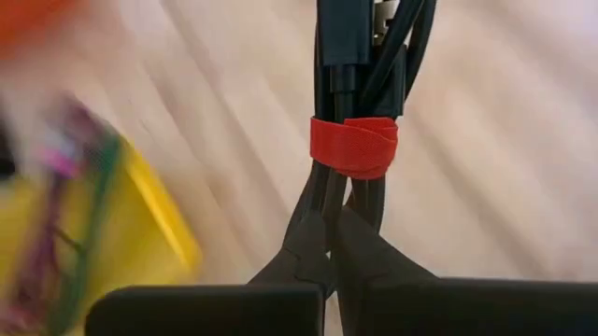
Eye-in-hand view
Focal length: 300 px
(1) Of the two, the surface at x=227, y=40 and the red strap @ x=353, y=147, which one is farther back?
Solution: the surface at x=227, y=40
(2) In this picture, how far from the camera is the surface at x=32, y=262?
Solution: around 8 inches
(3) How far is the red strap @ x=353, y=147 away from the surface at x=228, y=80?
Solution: around 9 inches
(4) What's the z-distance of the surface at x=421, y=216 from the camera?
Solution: around 10 inches
